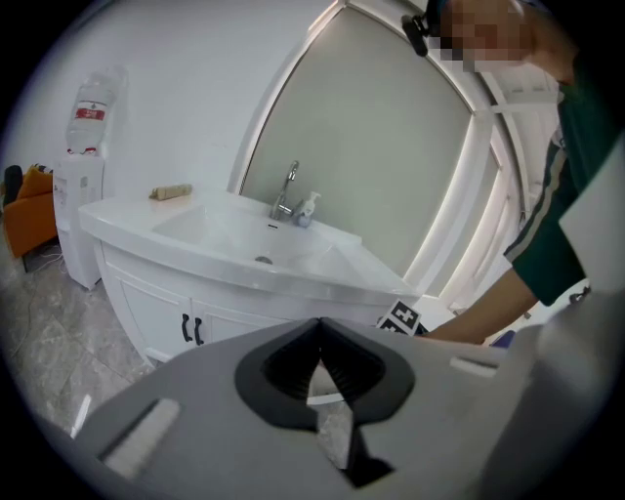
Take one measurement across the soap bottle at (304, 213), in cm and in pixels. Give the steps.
True span ≈ 17.2 cm
Edge pixels: (300, 226), (313, 191)
Apparent span = √((313 - 300)² + (226 - 191)²) = 37 px
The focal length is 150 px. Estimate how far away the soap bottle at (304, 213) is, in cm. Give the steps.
Depth = focal length × true span / apparent span = 150 × 17.2 / 37 = 69.7 cm
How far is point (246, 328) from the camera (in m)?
0.342
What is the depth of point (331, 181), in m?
0.839
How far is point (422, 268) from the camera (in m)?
1.211
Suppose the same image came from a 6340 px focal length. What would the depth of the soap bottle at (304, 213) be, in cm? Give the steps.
Depth = focal length × true span / apparent span = 6340 × 17.2 / 37 = 2947.2 cm
